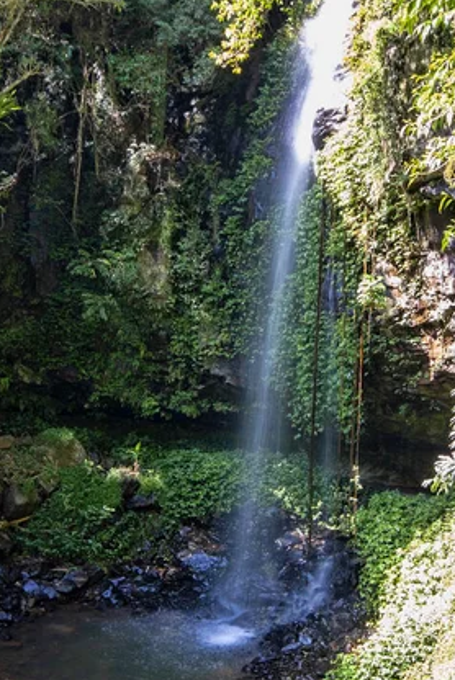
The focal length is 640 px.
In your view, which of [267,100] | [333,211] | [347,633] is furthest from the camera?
[267,100]

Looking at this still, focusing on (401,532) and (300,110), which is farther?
(300,110)

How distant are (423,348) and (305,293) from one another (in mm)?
2100

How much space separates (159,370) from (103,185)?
3.35m

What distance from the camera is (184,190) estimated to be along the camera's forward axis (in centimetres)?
1090

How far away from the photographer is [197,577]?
27.0 feet

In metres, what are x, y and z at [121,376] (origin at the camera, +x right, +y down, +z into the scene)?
(-1.71, 0.60, 10.56)

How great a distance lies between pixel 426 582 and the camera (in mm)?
5499

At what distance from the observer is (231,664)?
6.22 metres

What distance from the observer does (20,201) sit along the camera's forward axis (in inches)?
439

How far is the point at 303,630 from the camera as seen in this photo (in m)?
6.60

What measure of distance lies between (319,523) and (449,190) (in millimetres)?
4402

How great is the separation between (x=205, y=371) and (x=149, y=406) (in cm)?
110

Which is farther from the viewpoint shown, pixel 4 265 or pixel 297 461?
pixel 4 265

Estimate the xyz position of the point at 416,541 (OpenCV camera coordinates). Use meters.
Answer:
(1.86, 1.99, 6.24)

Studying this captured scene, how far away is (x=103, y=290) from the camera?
34.9 ft

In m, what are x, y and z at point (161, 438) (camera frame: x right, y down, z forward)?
(-1.12, 1.68, 10.98)

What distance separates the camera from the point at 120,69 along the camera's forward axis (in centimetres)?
1103

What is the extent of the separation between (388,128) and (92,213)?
5.90 metres

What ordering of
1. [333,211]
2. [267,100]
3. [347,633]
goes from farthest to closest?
[267,100], [333,211], [347,633]

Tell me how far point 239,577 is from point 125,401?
3.61m

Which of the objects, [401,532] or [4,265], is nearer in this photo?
[401,532]

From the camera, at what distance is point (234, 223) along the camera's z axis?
10.3 m
